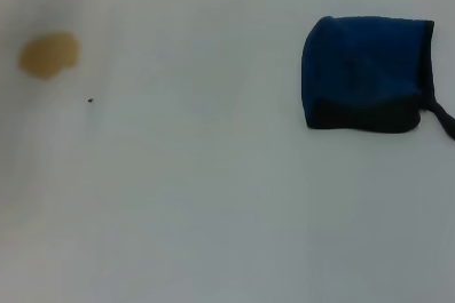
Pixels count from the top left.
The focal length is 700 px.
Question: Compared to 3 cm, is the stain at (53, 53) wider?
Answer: Yes

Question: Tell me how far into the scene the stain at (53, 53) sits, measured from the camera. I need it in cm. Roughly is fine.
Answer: Approximately 63 cm.

